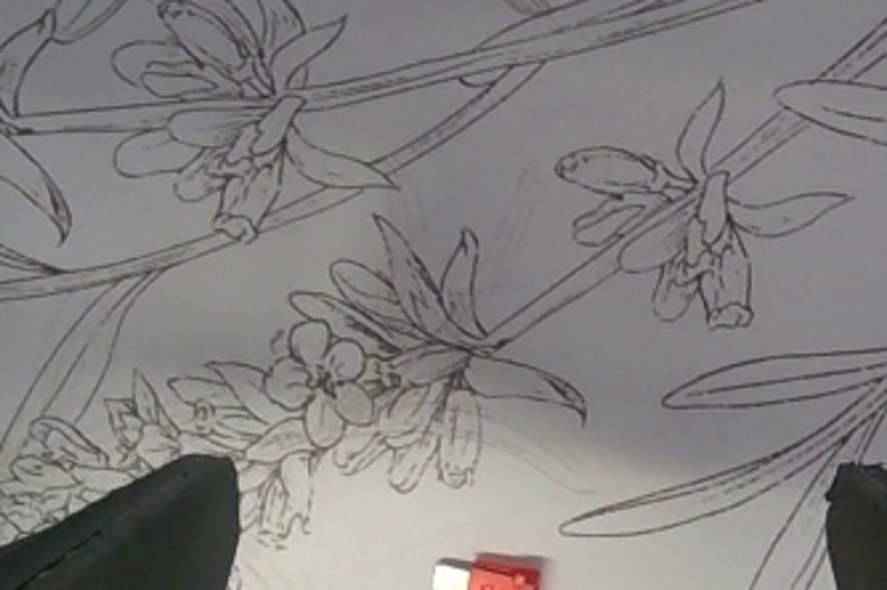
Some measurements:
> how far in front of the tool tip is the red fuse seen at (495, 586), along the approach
0.2 inches
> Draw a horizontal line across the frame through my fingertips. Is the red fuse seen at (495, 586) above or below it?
below
